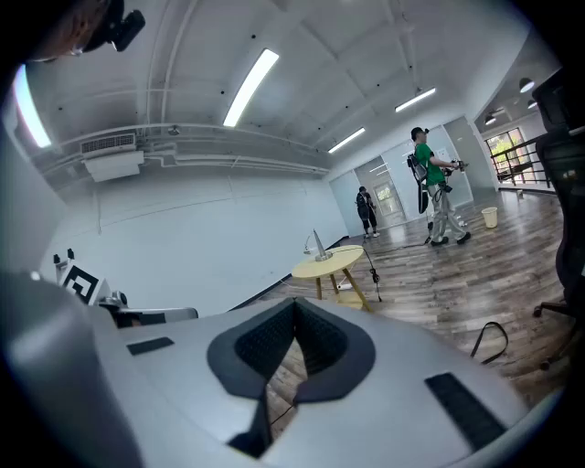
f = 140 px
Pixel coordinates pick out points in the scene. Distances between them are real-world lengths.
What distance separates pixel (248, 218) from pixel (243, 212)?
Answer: 0.5 feet.
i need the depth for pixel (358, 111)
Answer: 9.7 feet.
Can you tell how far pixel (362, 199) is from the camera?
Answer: 12.8 feet.
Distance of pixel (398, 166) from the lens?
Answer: 11.6 feet.
